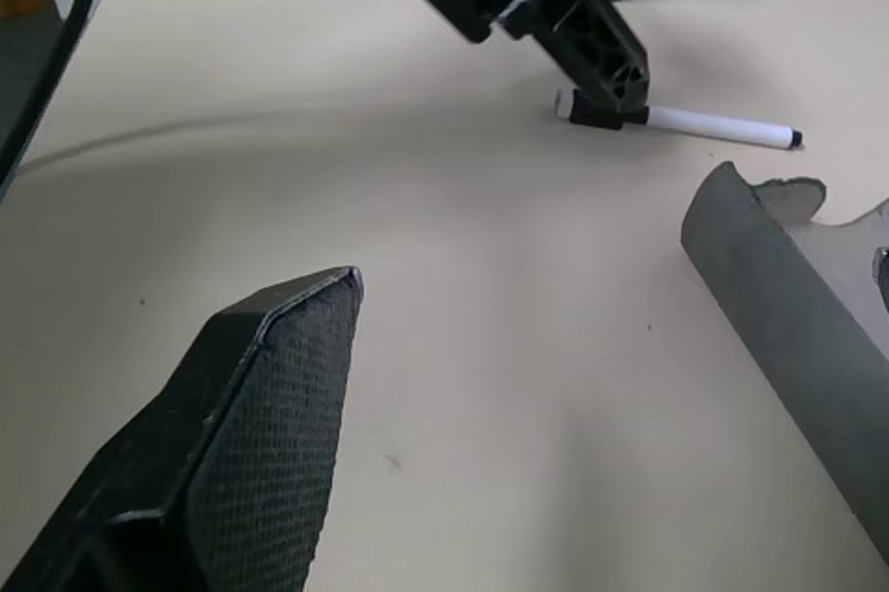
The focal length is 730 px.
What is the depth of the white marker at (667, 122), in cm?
31.8
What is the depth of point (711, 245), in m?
0.240
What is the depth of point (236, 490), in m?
0.063
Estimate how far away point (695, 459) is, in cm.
20.3
